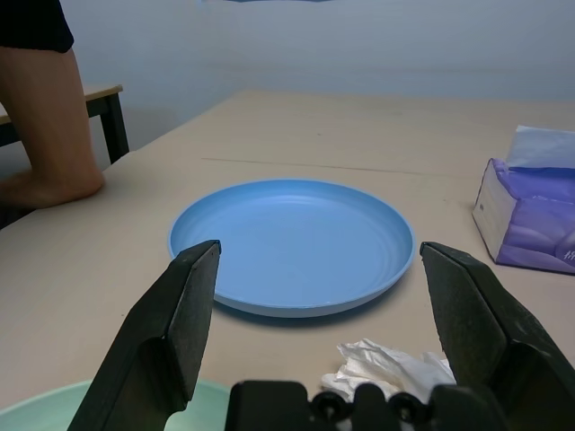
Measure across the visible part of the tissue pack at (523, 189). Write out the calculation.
True size ~ 10.5 cm
Endpoints: (523, 127), (523, 266)
Size in the image = 266 - 127 = 139 px
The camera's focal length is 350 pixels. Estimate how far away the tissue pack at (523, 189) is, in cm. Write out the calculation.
Depth = focal length * true size / size in the image = 350 * 10.5 / 139 = 26.4 cm
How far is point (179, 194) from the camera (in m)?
0.40
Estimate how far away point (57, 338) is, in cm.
20.9
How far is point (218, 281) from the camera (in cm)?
24.8
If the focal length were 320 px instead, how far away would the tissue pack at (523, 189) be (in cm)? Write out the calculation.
Depth = focal length * true size / size in the image = 320 * 10.5 / 139 = 24.2 cm
